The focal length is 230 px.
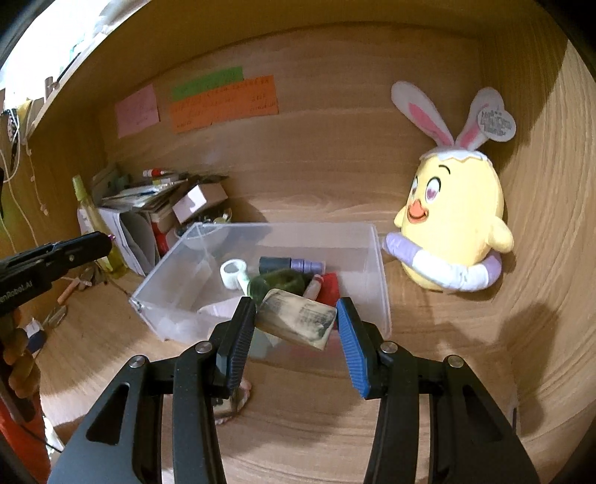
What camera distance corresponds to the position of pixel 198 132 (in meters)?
0.346

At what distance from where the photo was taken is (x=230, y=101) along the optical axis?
30.5cm

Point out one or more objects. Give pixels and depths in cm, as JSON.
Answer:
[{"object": "rectangular block", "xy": [295, 319], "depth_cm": 11.4}]

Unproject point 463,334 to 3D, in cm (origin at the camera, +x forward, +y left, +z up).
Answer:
(20.1, -19.8, -10.2)

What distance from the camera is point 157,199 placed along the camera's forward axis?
329mm

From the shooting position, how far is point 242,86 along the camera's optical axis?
0.939ft

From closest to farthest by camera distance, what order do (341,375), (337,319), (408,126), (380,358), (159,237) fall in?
(380,358), (337,319), (341,375), (408,126), (159,237)

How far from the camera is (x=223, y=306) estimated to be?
26.5 cm

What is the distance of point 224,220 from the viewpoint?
36.8cm

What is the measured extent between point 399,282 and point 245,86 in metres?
0.367

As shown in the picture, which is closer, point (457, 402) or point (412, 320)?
point (457, 402)

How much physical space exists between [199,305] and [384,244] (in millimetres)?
259

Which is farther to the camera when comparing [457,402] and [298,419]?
[298,419]

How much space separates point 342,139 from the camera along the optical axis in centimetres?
30.9

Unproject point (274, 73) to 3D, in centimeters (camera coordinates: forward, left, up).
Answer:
(26.7, 2.8, 25.5)

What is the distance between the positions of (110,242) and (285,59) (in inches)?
12.56

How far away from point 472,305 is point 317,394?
8.96 inches

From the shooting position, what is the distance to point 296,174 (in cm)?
35.9
